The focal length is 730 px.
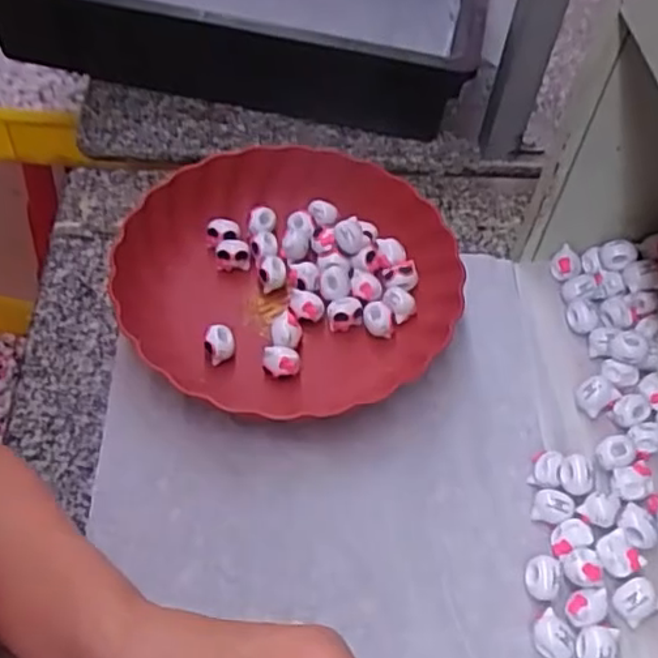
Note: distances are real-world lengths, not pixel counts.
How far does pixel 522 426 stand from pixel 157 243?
0.30m

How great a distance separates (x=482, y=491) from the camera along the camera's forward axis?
0.48 m

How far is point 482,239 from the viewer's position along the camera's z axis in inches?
24.41

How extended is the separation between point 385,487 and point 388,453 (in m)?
0.03

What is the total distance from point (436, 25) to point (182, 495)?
21.81 inches

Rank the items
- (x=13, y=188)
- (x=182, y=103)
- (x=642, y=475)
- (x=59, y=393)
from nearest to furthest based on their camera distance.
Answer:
(x=642, y=475)
(x=59, y=393)
(x=182, y=103)
(x=13, y=188)

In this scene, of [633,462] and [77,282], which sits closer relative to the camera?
[633,462]

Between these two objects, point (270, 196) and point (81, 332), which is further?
point (270, 196)

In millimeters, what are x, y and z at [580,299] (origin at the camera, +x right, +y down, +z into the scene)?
(185, -21, 541)

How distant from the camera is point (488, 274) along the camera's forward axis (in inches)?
23.07

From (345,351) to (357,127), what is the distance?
238mm

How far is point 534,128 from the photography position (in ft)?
2.26

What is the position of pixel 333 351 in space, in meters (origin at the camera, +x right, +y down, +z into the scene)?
(0.003, 0.017, 0.545)

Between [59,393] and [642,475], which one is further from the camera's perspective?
[59,393]

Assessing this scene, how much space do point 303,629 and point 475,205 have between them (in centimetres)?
45.5

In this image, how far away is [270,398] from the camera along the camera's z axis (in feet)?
1.70

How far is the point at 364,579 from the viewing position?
434mm

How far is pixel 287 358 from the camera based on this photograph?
1.658ft

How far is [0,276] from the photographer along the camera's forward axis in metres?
1.71

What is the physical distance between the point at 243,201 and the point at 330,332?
13.1 centimetres

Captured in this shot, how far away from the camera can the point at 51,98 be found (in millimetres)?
1040

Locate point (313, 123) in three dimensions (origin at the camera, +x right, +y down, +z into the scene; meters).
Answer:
(-0.014, -0.187, 0.677)

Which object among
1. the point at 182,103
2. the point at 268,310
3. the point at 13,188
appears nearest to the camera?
the point at 268,310
